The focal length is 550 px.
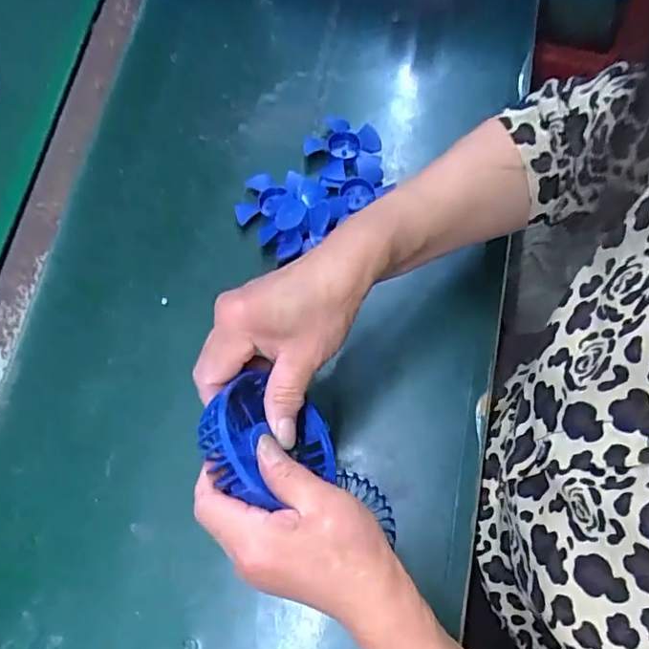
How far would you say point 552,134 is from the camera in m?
0.388

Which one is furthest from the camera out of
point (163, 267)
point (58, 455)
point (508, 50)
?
point (508, 50)

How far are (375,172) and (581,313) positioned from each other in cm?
27.6

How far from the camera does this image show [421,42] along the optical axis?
625 mm

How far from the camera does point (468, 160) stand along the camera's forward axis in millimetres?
394

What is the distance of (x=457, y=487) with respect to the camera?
0.414 meters

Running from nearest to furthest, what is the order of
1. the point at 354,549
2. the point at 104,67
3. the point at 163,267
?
the point at 354,549 → the point at 163,267 → the point at 104,67

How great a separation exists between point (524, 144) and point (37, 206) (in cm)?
41.7

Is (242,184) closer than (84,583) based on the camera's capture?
No

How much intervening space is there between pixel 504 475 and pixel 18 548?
0.364m

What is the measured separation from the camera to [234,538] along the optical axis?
0.893 ft

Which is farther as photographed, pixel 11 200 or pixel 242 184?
pixel 11 200

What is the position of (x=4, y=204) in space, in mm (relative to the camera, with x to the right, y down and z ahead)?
(-342, -121, 654)

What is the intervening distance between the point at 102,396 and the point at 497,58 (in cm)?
54.4

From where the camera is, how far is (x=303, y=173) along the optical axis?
0.538 metres

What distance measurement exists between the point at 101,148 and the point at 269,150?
5.94 inches

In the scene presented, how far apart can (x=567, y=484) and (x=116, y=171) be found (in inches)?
18.35

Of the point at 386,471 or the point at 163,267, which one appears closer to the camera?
the point at 386,471

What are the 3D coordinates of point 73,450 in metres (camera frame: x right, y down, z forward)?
(-0.198, 0.103, 0.441)

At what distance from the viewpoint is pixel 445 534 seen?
0.402m

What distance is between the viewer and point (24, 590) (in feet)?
1.308

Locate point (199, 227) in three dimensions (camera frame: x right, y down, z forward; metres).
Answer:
(-0.108, -0.079, 0.518)

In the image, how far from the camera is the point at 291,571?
0.863 feet
